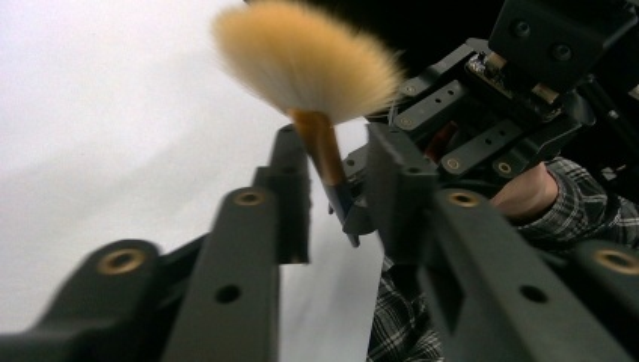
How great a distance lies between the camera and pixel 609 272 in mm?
62

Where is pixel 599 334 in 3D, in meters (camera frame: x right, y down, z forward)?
(0.040, 0.022, 0.046)

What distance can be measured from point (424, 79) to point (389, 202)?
102 mm

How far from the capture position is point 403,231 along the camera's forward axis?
9.1 centimetres

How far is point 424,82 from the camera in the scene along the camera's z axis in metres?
0.166

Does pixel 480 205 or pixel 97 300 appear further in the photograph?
pixel 480 205

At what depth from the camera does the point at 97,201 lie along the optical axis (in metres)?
0.189

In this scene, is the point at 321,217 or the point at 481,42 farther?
the point at 321,217

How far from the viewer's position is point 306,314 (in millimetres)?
240

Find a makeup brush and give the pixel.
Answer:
(306, 56)

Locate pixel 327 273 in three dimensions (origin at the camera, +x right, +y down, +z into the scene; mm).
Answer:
(7, 79, 280)

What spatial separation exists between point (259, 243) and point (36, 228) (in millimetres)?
162

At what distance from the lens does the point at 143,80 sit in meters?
0.271

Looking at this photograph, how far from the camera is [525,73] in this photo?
160 mm

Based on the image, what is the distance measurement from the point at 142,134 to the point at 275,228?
209 mm

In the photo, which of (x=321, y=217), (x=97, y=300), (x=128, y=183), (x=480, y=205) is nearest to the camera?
(x=97, y=300)

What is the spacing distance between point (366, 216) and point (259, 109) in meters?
0.270

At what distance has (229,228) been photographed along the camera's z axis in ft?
0.229
